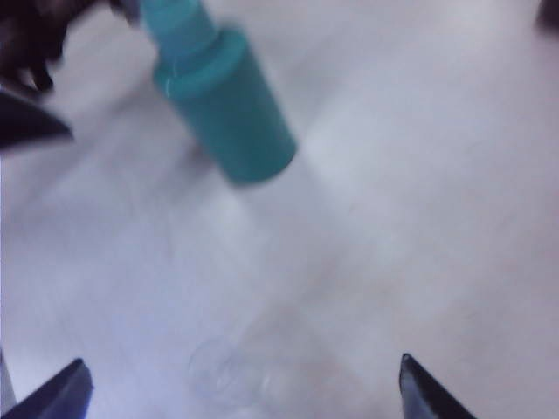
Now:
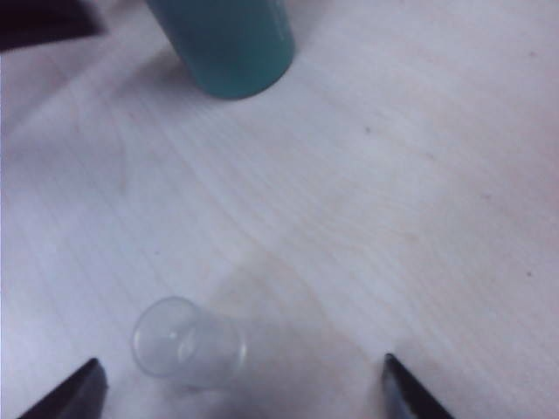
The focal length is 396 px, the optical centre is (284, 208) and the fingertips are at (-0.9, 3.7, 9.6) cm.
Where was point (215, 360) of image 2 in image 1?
[246, 386]
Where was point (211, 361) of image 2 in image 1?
[244, 388]
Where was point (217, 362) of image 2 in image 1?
[248, 388]
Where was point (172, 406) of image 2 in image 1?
out of view
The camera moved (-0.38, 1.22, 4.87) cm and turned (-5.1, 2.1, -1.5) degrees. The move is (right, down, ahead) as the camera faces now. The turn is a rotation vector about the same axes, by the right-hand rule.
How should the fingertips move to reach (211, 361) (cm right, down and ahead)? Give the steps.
In image 1: (244, 388)
Lens distortion: small, but the shift is too small to rely on once the turn is undone
Estimated depth ≈ 11.0 cm
Right of the camera = (x − centre x) × depth / focal length = (211 − 284) × 11.0 / 396 = -2.0 cm
Down from the camera = (y − centre y) × depth / focal length = (361 − 208) × 11.0 / 396 = 4.2 cm
From the fingertips = (right, down, depth) − fingertips = (-2.0, 4.2, 11.0) − (-0.9, 3.7, 9.6) = (-1.1, 0.5, 1.4) cm
Between the fingers? maybe
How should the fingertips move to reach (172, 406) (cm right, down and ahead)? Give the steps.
In image 1: out of view, so can't triangulate
Estimated depth ≈ 11.7 cm
Right of the camera = (x − centre x) × depth / focal length = (172 − 284) × 11.7 / 396 = -3.3 cm
Down from the camera = (y − centre y) × depth / focal length = (406 − 208) × 11.7 / 396 = 5.8 cm
From the fingertips = (right, down, depth) − fingertips = (-3.3, 5.8, 11.7) − (-0.9, 3.7, 9.6) = (-2.4, 2.1, 2.1) cm
Between the fingers? no
